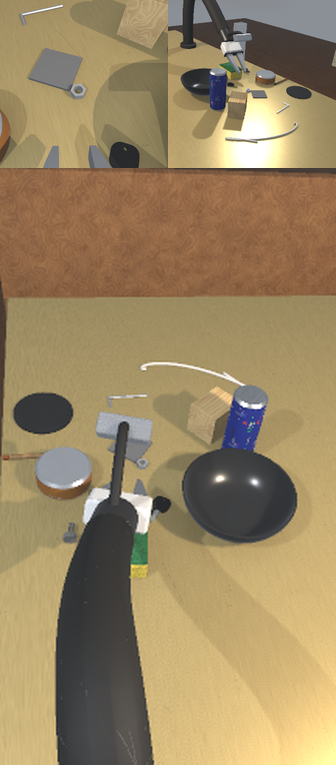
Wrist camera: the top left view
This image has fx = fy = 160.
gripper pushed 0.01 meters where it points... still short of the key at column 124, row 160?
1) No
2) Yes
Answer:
2)
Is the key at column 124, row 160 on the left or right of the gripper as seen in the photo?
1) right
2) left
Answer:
1)
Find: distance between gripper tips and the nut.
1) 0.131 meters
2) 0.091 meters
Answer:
2)
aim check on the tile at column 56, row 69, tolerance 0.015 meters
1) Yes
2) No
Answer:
2)
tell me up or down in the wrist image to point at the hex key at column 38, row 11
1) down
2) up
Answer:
2)
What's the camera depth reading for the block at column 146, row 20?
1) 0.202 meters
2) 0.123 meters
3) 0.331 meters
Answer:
1)
